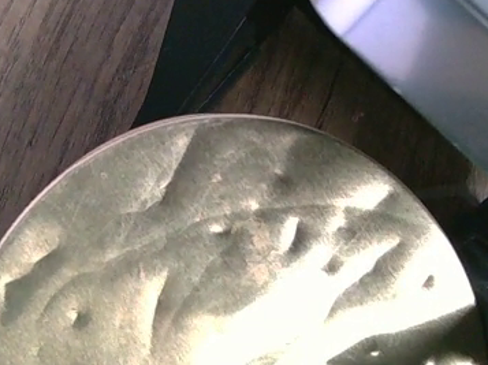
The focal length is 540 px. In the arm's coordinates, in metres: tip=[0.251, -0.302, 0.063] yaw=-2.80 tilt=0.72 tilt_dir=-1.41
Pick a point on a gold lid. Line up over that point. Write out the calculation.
Gold lid: at (220, 304)
Going straight down, the gripper lands at: (229, 324)
Gap right in the image ~ -0.004 m
Gap up in the image ~ 0.004 m
Image right, in the arm's axes = (cos(yaw), sin(yaw)) = (cos(-2.80), sin(-2.80)) = (-0.942, -0.335)
Image up, in the arm's axes = (-sin(yaw), cos(yaw)) = (0.335, -0.942)
Move = gap right * image right + gap up * image up = -0.004 * (-0.942, -0.335) + 0.004 * (0.335, -0.942) = (0.005, -0.002) m
New position = tip + move = (0.251, -0.302) + (0.005, -0.002) = (0.256, -0.304) m
Distance to move = sqrt(0.005**2 + (-0.002)**2) = 0.005 m
Already lined up (within 0.02 m)? 0.005 < 0.02, so yes
